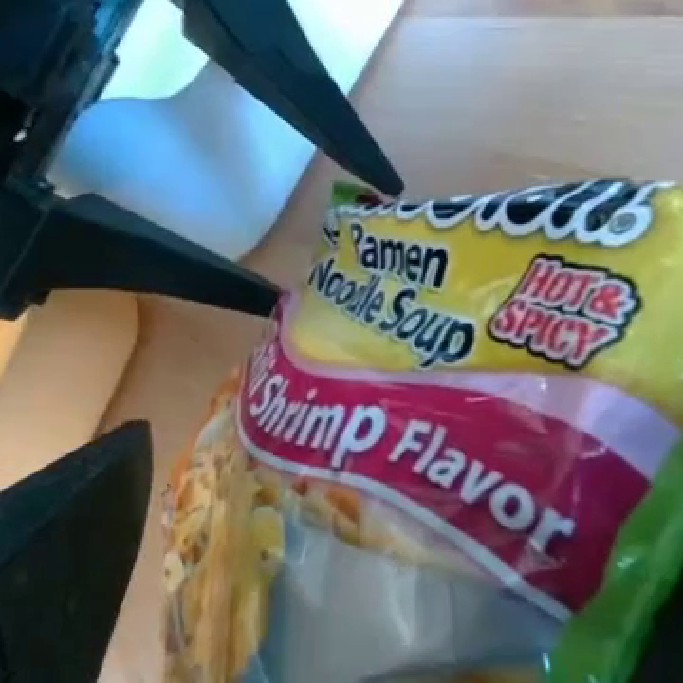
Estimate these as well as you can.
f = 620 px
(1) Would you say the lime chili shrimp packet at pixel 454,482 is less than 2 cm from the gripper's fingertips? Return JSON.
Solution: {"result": false}
